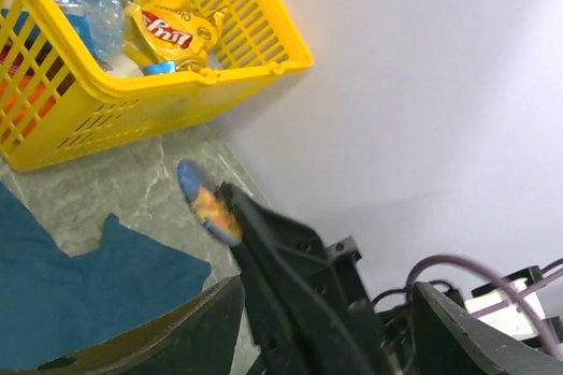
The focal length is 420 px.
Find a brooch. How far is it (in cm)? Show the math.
Pixel: (210, 207)
Endpoints: (180, 161), (233, 246)
Span in pixels = sqrt((233 - 180)^2 + (246 - 161)^2) = 100 px
Actual span ≈ 4.5 cm
Depth = focal length * actual span / span in pixels = 420 * 4.5 / 100 = 18.9 cm
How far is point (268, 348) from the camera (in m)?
0.219
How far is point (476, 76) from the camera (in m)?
0.685
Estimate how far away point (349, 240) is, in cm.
26.9
